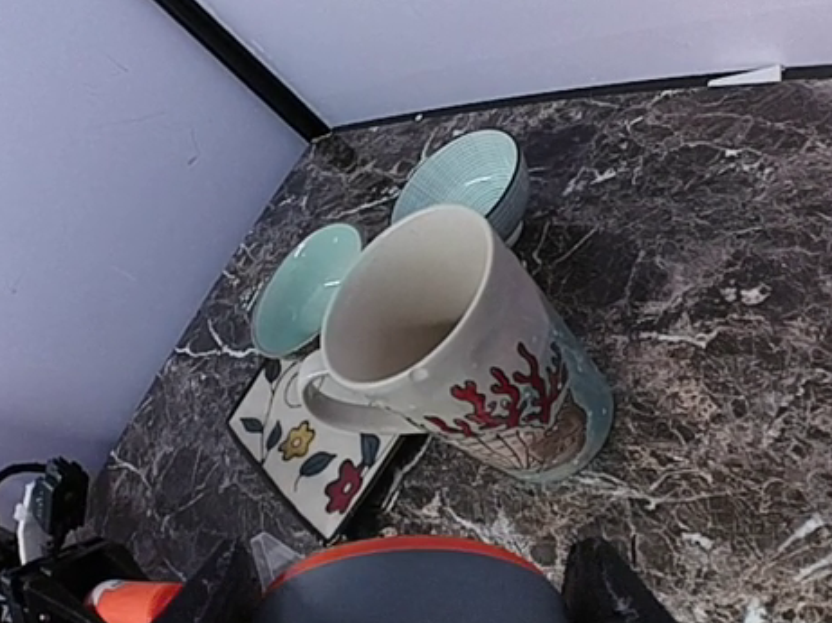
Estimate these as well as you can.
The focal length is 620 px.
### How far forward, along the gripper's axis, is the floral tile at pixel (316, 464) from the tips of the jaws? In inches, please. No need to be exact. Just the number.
10

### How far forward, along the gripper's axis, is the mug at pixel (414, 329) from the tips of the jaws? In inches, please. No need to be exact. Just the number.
8

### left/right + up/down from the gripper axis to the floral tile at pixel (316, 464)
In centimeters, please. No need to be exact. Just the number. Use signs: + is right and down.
(-7, 23)

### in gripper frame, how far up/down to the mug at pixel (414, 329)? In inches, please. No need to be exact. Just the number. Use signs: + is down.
3

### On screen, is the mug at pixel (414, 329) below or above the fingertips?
above

